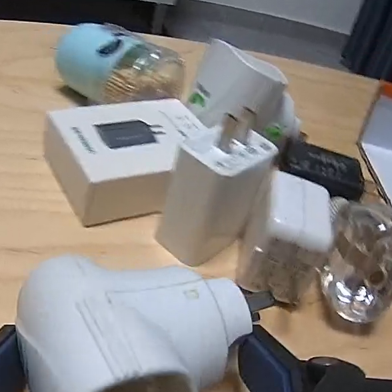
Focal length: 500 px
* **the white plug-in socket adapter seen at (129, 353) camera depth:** 104 millimetres
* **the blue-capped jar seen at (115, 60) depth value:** 259 millimetres
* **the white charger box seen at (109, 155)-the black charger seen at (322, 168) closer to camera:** the white charger box
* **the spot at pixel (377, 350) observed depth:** 197 millimetres
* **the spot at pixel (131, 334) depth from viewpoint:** 109 millimetres
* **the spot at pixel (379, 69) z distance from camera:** 1428 millimetres
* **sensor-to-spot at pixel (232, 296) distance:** 140 millimetres
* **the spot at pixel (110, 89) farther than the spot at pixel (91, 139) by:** 44 millimetres
